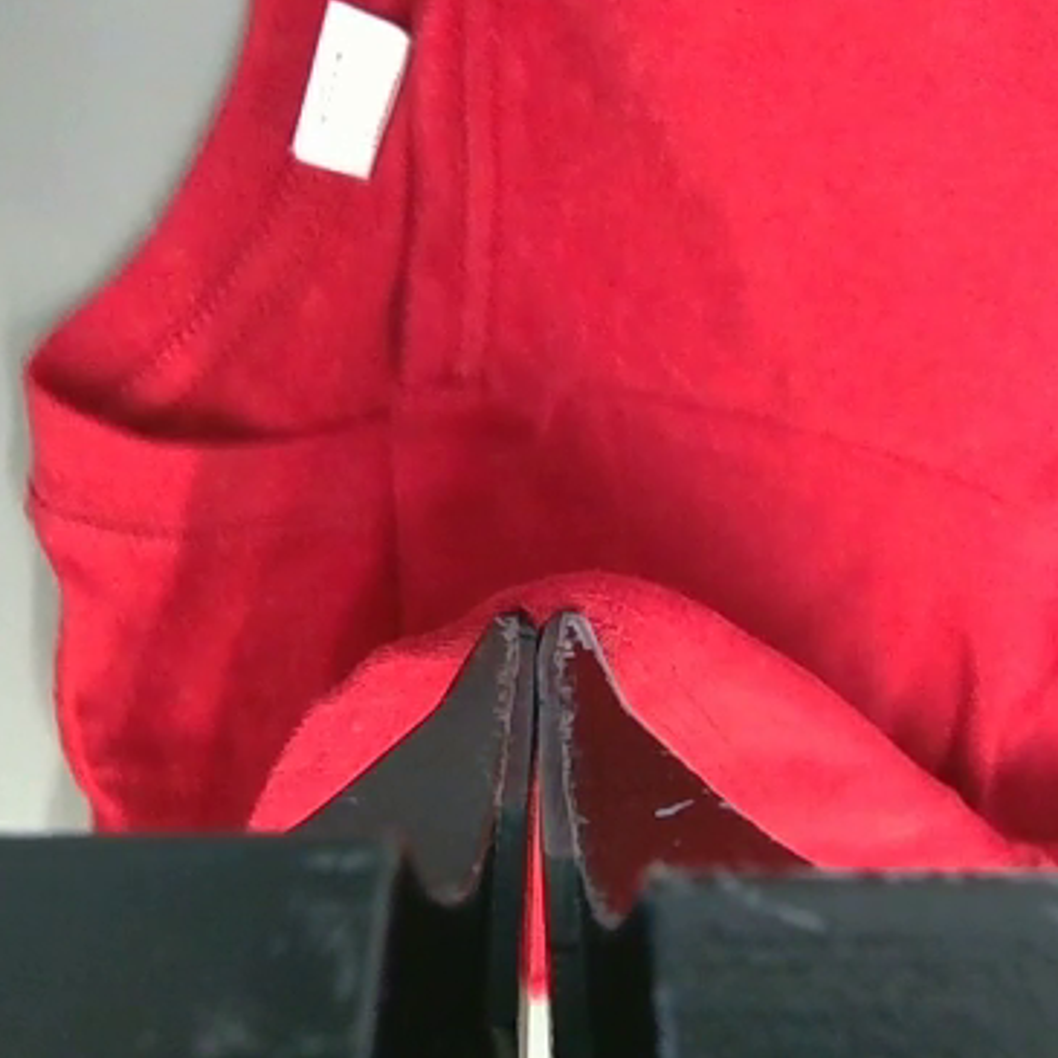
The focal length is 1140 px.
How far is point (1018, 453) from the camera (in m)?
0.286
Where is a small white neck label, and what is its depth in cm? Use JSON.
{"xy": [357, 68], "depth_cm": 19.0}
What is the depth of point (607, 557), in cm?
26.0
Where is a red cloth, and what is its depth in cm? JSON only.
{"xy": [810, 308], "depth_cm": 25.1}
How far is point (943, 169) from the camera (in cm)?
24.6
